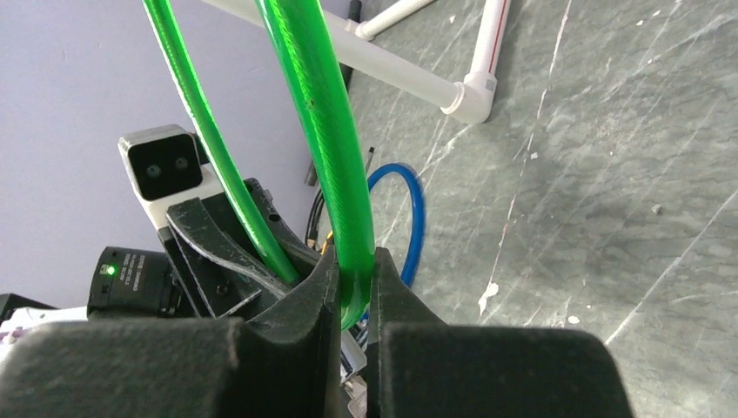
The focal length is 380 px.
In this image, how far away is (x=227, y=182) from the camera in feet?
0.703

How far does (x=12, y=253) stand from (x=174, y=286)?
0.513 metres

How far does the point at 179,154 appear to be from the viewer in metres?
0.254

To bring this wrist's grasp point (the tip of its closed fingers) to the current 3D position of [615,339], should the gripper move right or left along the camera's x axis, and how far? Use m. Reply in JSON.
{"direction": "right", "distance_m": 0.165}

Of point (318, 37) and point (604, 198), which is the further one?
point (604, 198)

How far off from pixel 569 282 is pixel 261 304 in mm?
223

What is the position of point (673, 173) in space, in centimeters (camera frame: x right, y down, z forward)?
(19.2, -2.2, 24.1)

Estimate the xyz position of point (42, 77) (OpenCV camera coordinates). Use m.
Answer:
(-0.518, -0.201, 0.580)

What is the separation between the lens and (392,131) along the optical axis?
1.861 ft

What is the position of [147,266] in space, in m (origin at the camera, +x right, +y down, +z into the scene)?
(-0.177, 0.046, 0.291)

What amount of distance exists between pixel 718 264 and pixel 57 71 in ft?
2.711

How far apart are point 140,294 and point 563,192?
1.112 ft

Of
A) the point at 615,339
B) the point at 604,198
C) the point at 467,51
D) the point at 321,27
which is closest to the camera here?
the point at 321,27

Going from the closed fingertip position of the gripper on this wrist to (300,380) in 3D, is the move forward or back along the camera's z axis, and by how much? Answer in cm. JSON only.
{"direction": "back", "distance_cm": 9.8}

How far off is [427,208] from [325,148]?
363 millimetres

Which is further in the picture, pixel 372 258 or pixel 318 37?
pixel 372 258

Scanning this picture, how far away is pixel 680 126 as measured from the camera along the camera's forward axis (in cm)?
24.3

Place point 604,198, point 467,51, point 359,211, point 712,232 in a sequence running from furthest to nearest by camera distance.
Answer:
1. point 467,51
2. point 604,198
3. point 712,232
4. point 359,211

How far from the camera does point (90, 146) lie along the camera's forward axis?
621 millimetres

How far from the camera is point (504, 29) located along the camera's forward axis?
1.293 ft

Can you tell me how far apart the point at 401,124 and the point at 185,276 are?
0.381m

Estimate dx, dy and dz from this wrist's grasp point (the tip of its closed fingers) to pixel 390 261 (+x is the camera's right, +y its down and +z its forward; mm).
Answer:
(10, -1, -26)

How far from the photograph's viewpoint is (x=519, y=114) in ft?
1.186

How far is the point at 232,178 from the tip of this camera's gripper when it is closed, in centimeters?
10.6

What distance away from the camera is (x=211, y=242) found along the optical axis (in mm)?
221

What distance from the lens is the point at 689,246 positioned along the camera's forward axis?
225 mm

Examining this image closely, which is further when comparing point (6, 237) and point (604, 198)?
point (6, 237)
